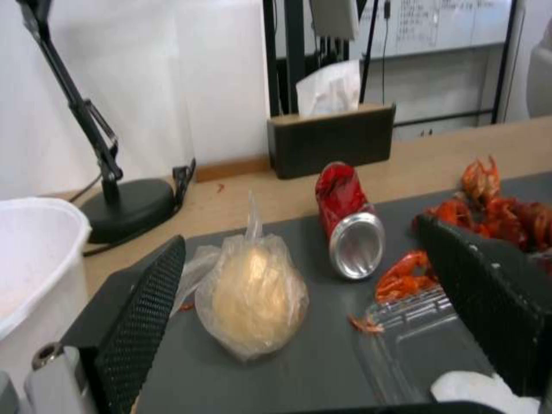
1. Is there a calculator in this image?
no
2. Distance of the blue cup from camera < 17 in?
I'd need a view that shows the blue cup, and this one doesn't.
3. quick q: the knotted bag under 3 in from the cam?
no
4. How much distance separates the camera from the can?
roughly 10.3 in
